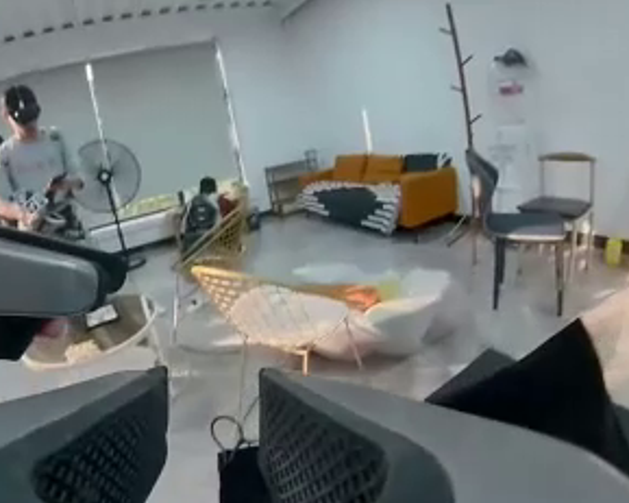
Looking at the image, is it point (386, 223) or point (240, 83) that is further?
point (240, 83)

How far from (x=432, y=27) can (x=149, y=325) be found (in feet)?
10.484

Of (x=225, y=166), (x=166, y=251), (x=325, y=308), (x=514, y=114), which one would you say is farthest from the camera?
(x=225, y=166)

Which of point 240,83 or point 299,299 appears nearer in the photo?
point 299,299

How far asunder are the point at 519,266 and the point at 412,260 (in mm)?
735

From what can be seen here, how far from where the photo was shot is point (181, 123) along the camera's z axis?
12.218 ft

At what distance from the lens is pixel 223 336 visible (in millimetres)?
1840

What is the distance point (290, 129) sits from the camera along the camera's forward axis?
4424mm

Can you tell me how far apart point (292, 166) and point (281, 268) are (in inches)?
86.26

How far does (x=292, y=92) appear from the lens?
4.323m

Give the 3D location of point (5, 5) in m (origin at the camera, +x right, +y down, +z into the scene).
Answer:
(-2.697, -2.294, 1.624)

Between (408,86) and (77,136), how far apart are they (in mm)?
3768

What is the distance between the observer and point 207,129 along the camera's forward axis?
3924mm

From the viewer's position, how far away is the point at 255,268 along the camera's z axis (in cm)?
274.8

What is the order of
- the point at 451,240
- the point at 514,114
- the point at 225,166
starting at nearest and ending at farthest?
the point at 514,114 < the point at 451,240 < the point at 225,166

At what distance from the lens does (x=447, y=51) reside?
2.607 meters

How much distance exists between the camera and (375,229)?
3217 millimetres

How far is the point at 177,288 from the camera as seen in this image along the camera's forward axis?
247.5 cm

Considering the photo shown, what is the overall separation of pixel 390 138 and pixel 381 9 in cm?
132.4

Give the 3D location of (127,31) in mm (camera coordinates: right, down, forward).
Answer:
(-2126, -2689, 2995)

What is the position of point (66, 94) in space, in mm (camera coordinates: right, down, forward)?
(-2863, -1872, 2874)

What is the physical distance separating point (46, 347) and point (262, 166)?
366.3 cm

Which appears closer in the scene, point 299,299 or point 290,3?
point 299,299
